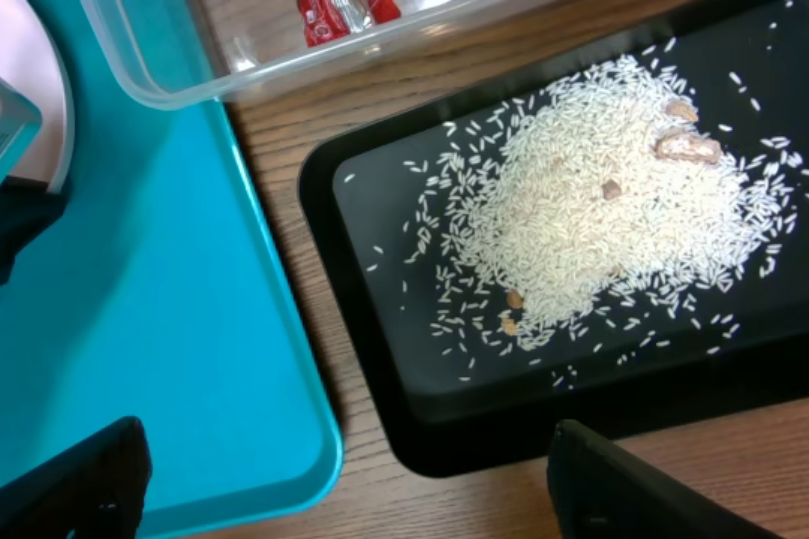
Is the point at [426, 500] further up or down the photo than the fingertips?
down
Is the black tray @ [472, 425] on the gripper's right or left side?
right
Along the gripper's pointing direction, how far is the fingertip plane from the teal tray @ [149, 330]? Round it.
around 7 in
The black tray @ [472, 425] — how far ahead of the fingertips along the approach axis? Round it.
around 6 in
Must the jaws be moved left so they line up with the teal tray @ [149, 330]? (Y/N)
Y
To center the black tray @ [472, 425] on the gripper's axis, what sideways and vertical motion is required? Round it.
right: 3 in, down: 5 in
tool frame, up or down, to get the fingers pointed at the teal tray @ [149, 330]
down
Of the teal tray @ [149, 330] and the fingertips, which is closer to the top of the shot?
the teal tray @ [149, 330]
